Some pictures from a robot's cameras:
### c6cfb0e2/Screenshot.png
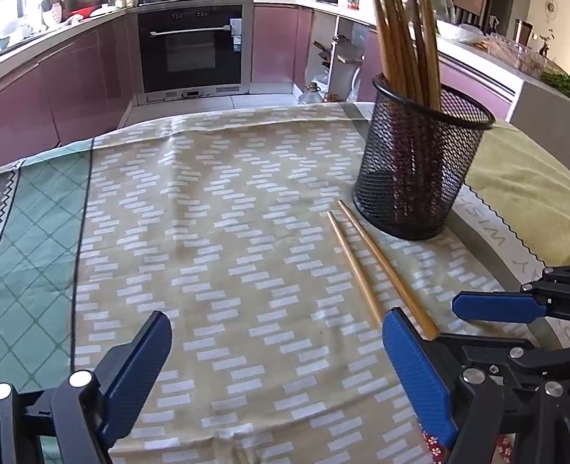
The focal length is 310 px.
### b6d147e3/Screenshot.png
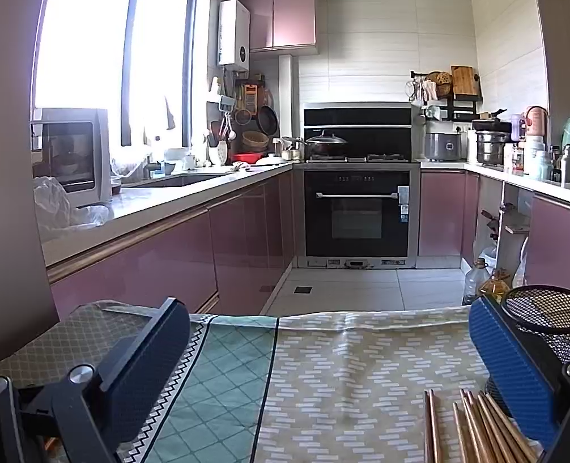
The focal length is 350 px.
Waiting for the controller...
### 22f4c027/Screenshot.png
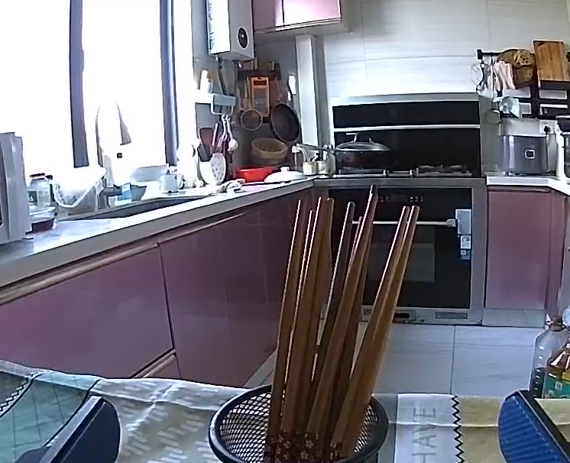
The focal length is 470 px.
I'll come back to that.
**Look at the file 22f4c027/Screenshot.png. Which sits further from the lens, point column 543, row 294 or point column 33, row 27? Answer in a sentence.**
Comparing point column 543, row 294 and point column 33, row 27, the more distant object is point column 543, row 294.

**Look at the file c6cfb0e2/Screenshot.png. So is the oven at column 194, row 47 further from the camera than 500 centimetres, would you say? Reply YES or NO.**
NO

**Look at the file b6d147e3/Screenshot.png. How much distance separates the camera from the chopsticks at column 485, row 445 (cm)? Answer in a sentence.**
From the lens, the chopsticks at column 485, row 445 are about 20.1 centimetres away.

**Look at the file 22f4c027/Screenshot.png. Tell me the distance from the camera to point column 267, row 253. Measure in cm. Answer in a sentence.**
Point column 267, row 253 sits 199.1 centimetres from the camera.

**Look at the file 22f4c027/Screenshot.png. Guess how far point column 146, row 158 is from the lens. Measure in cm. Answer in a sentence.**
As far as I can tell, point column 146, row 158 is 235.6 centimetres from the camera.

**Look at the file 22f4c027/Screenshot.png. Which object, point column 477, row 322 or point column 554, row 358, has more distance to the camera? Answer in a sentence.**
Comparing point column 554, row 358 and point column 477, row 322, the more distant object is point column 477, row 322.

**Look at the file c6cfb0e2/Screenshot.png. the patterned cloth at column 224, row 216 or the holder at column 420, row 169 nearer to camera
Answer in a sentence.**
Of the two, the patterned cloth at column 224, row 216 and the holder at column 420, row 169, the one nearest the camera is the holder.

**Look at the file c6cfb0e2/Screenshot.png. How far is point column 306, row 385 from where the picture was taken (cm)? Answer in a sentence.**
Along the camera's viewing axis, point column 306, row 385 is 13.8 centimetres out.

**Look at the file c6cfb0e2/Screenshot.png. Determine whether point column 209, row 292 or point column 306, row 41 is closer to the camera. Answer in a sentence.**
Looking at point column 209, row 292 and point column 306, row 41, the camera sits closer to point column 209, row 292.

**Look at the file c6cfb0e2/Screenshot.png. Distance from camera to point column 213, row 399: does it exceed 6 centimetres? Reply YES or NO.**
YES

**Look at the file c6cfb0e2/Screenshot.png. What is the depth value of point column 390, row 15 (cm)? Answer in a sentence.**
The camera sees point column 390, row 15 at a depth of 18.2 centimetres.

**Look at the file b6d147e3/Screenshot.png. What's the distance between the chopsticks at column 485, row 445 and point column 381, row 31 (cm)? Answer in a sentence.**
The actual distance between the chopsticks at column 485, row 445 and point column 381, row 31 is close to 313.1 centimetres.

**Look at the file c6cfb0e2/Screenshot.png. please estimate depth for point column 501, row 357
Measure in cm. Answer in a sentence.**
From the lens, point column 501, row 357 is about 11.0 centimetres away.

